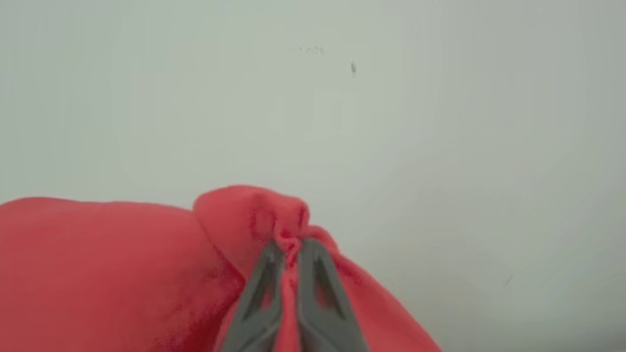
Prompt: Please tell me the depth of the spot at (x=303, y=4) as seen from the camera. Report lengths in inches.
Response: About 15 in from the camera.

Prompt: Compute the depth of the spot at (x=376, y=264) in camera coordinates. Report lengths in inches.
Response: Estimated at 18 in.

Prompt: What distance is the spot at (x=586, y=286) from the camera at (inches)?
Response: Somewhere near 21 in.

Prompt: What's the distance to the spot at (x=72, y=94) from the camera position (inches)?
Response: It's roughly 15 in from the lens.

